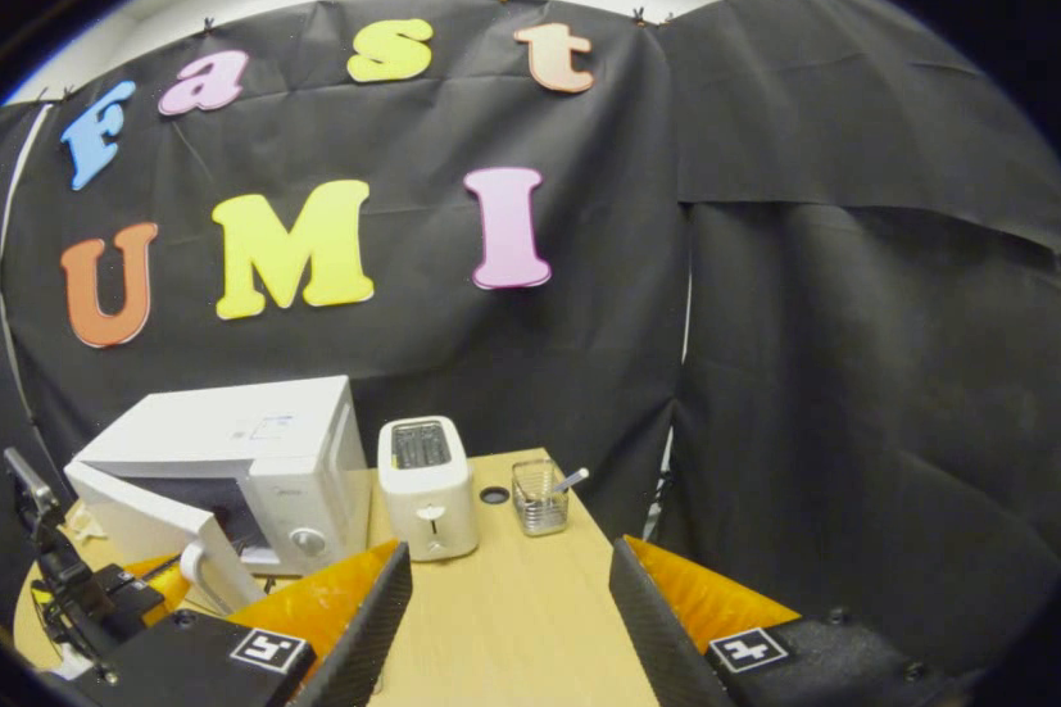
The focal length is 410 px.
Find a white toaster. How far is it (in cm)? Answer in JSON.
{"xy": [429, 489], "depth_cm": 50.8}
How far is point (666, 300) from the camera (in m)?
0.912
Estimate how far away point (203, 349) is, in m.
0.740
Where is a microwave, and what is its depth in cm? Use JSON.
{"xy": [248, 448], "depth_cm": 41.9}
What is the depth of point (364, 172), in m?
0.730
